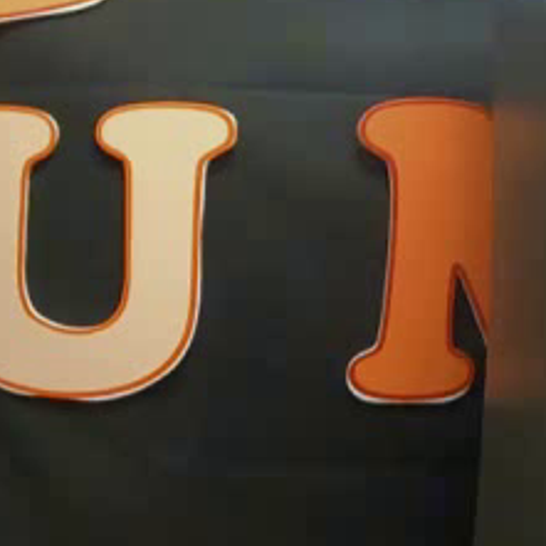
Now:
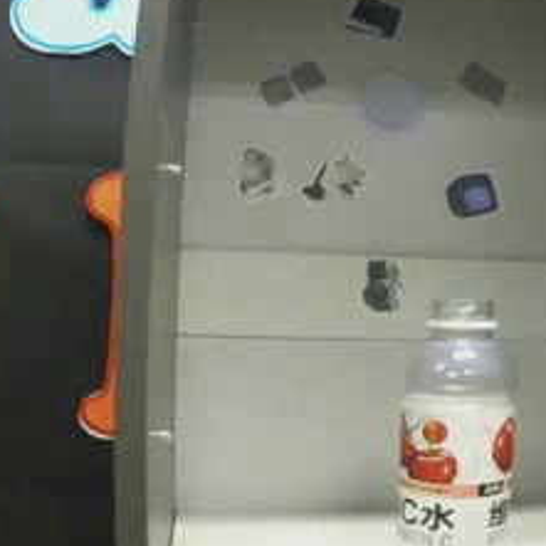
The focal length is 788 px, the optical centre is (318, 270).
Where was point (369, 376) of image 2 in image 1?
out of view
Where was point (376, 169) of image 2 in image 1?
out of view
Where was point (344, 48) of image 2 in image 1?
out of view
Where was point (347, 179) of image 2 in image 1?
out of view
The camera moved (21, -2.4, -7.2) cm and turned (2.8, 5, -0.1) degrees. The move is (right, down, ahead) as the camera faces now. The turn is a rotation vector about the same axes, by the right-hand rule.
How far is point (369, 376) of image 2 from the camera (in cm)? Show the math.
In image 1: out of view, so can't triangulate
Depth by eye ≈ 66.0 cm
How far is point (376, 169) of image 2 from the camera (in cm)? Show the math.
In image 1: out of view, so can't triangulate
Depth by eye ≈ 67.4 cm
